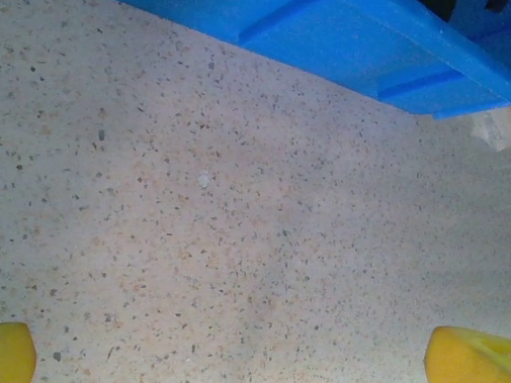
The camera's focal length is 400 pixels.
Query: How far is the plastic bin located at (331,18) in front of your fingers, counting only the direction they point?
Result: 15.7 cm
Query: Is the plastic bin located at (331,18) right of the gripper or left of it?
Result: right
Query: Using the camera on my hand, how far up or down is the plastic bin located at (331,18) from where I point?
Result: 6.6 cm up
